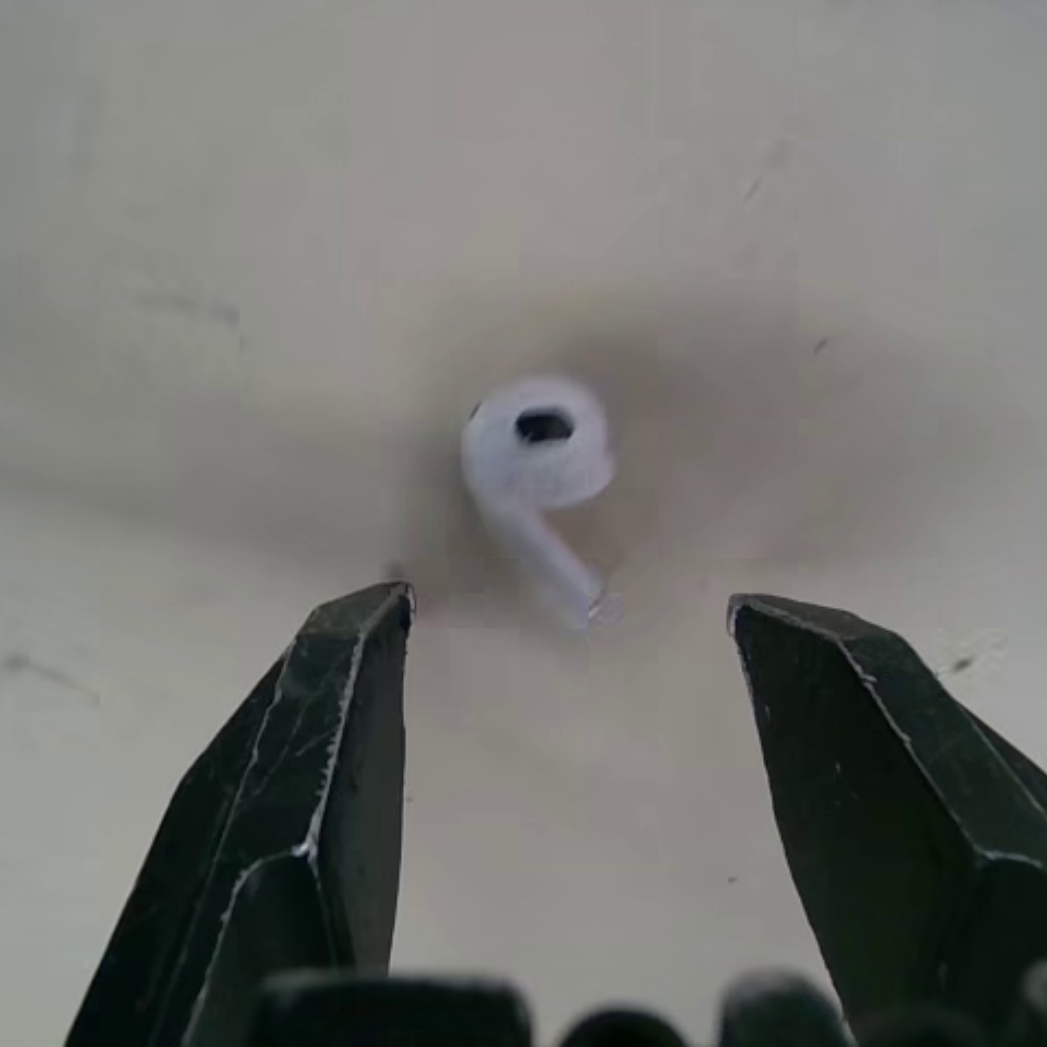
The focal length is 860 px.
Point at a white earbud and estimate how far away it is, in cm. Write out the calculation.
Pixel: (535, 452)
Edges: (537, 378), (540, 589)
Apparent size = √((540 − 537)² + (589 − 378)²) = 211 px
Real size ≈ 2.5 cm
Distance from the camera = focal length × real size / apparent size = 860 × 2.5 / 211 = 10.2 cm
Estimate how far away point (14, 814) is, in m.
0.115
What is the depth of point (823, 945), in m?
0.080
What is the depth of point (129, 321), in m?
0.094
